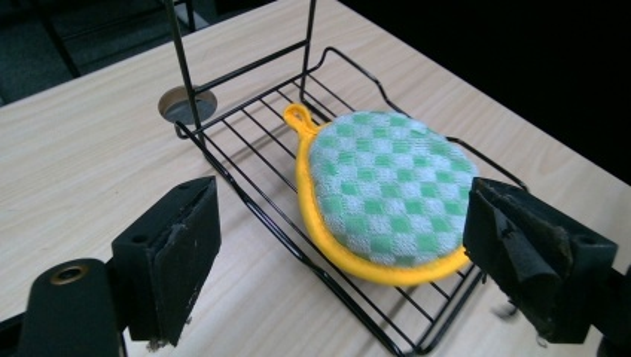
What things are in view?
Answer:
A black wire rack, a green checkered pad with yellow trim, a wooden table with a round hole, and black gripper jaws.
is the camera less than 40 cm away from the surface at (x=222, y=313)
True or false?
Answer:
True
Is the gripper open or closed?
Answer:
The gripper is open, with its two jaws apart.
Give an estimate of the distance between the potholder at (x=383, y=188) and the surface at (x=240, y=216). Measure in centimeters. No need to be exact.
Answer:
It's about 11 cm.
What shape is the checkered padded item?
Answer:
It is roughly round, with a small loop on its edge.
